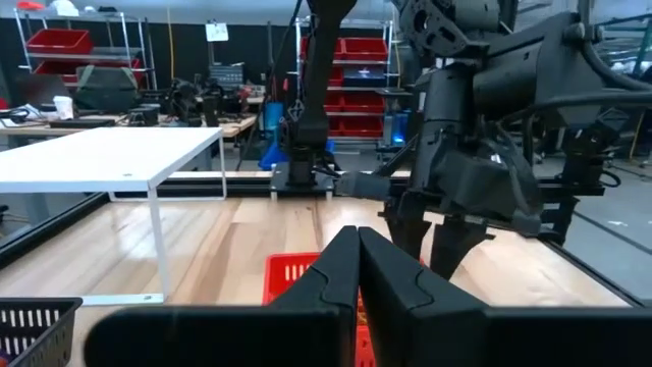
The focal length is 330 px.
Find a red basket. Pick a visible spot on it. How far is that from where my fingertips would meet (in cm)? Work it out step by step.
Where the fingertips would meet: pixel (359, 244), depth ≈ 11.0 cm
Red basket: pixel (53, 41), depth ≈ 349.9 cm
Ahead = object depth - fingertip depth = 349.9 - 11.0 = 338.9 cm
Right of the fingertips ≈ -295.8 cm
Down from the fingertips ≈ -157.4 cm
Distance = √(ahead² + right² + down²) = √(338.9² + (-295.8)² + (-157.4)²) = 476.6 cm
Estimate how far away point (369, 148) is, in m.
3.613
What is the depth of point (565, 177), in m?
0.717
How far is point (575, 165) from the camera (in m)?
0.701
